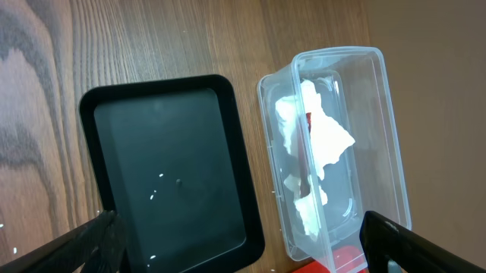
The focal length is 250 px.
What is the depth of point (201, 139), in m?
0.363
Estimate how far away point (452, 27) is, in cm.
41.3
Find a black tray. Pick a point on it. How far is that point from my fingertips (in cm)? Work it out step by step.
Where the fingertips would meet: at (240, 224), depth ≈ 9.5 cm
Black tray: at (162, 127), depth ≈ 34.0 cm
Forward = object depth - fingertip depth = 34.0 - 9.5 = 24.5 cm
Right of the fingertips ≈ -11.0 cm
Down from the fingertips ≈ -4.7 cm
Straight-line distance = √(forward² + right² + down²) = √(24.5² + (-11.0)² + (-4.7)²) = 27.3 cm
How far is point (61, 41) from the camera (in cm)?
29.5
